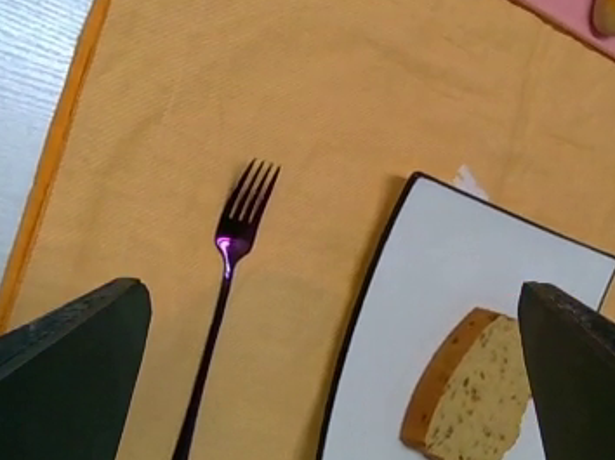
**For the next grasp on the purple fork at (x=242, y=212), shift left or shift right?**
Left, no doubt.

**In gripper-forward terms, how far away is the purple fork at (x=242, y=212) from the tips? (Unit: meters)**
About 0.168 m along the axis.

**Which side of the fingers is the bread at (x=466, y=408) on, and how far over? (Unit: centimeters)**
It comes to 7.9 cm to the right.

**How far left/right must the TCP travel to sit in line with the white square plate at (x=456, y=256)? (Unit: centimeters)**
7.1 cm to the right, roughly.

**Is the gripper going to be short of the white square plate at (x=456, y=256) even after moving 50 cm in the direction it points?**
No.

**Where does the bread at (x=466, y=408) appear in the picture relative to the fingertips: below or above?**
In the picture, the bread at (x=466, y=408) is below the fingertips.

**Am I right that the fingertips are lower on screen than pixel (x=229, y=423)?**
No.

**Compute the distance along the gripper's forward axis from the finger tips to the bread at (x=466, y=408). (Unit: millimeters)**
109 mm along the approach axis.

